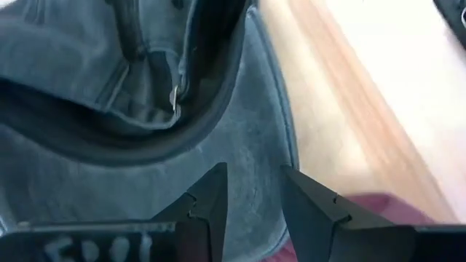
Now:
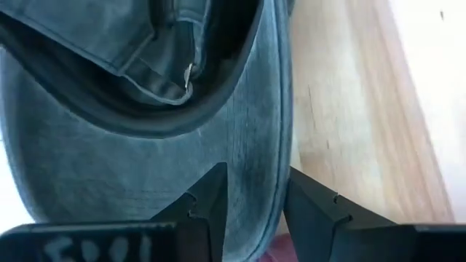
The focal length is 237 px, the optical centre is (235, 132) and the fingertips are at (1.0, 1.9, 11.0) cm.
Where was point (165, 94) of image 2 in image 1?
[153, 120]
